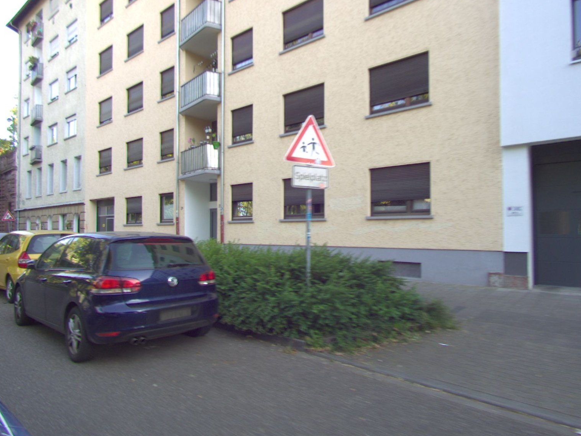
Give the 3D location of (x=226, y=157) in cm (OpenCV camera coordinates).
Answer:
(-237, -219, 1438)

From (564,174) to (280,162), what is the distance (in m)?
7.71

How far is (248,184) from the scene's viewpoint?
1369cm

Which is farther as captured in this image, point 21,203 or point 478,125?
point 21,203

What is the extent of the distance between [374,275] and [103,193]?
747 inches

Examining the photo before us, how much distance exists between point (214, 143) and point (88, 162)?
9921 millimetres

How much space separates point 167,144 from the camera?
17.2m

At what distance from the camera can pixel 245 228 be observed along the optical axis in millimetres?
13609

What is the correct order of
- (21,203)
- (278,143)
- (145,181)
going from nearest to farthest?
1. (278,143)
2. (145,181)
3. (21,203)

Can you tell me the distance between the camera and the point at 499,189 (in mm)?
8301

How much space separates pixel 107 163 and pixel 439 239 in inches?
723

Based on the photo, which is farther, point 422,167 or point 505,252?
point 422,167

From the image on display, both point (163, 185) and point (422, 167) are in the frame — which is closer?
point (422, 167)

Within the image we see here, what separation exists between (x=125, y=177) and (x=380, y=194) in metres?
14.3

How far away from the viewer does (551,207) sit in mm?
8461

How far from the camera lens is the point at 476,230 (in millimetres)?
8586

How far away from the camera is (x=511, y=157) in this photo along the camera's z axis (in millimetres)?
8170

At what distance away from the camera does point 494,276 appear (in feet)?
27.3

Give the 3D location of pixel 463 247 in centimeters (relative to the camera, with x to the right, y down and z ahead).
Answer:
(399, 66, 875)

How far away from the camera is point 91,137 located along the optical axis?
878 inches

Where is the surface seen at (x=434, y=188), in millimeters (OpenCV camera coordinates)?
(3503, -694, 9222)

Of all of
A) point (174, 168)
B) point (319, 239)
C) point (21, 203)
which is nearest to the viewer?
point (319, 239)

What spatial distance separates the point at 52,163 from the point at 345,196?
23608mm
